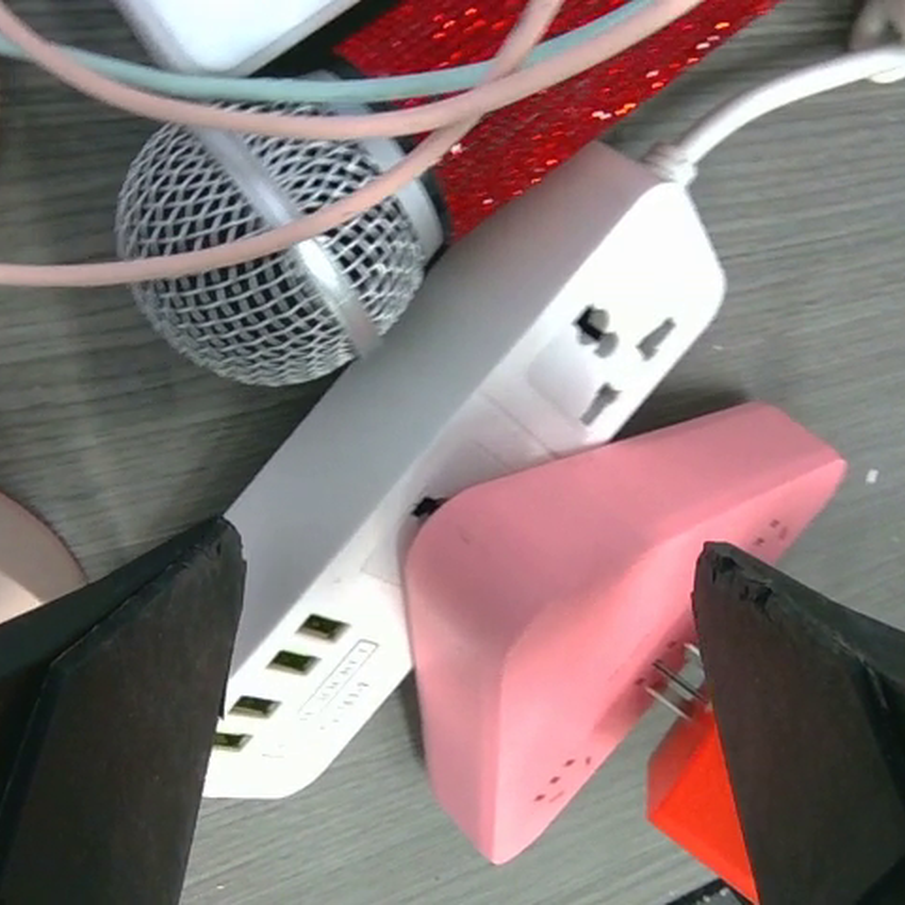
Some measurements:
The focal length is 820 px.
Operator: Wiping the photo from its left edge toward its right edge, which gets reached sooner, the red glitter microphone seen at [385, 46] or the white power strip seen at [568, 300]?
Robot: the red glitter microphone
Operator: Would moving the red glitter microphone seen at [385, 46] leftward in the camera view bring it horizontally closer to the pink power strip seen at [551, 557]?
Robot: no
